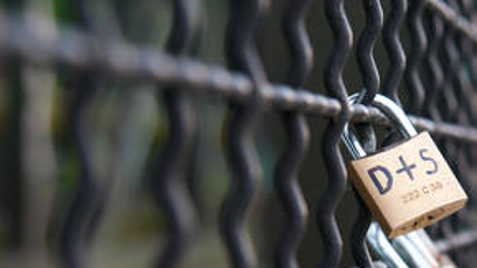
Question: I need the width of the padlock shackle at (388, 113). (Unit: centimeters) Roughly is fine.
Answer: 3

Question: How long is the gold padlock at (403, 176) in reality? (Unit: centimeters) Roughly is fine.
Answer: 6

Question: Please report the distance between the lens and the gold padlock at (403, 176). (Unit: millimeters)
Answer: 649

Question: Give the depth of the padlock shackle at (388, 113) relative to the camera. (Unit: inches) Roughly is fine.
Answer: 27

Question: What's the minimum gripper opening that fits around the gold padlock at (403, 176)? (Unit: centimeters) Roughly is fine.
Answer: 4

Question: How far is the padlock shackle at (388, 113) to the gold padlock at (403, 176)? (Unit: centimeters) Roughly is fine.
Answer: 5

